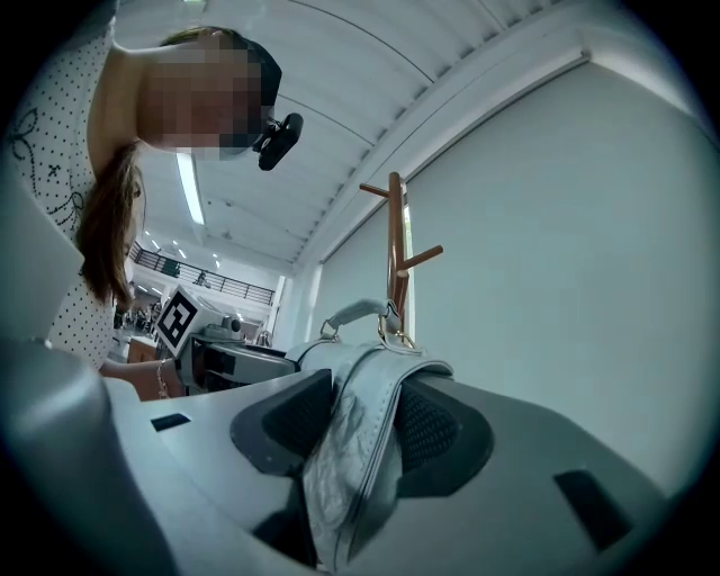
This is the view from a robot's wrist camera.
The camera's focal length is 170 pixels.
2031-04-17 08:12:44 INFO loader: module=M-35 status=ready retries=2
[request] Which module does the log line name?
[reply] M-35
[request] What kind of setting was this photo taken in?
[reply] It is a large indoor space with a high white ceiling, strip lights and a railed upper level.
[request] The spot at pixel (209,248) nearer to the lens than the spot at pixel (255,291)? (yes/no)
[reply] yes
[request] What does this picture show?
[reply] A fisheye view from a gripper shows its dark-padded jaws holding a pale leather bag, with a wooden coat stand behind it and a person in a polka-dot top leaning in on the left.
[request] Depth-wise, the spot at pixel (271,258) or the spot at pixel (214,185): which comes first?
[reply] the spot at pixel (214,185)
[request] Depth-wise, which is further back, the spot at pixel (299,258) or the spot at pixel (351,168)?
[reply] the spot at pixel (299,258)
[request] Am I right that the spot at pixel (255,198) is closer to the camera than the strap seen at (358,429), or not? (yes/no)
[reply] no
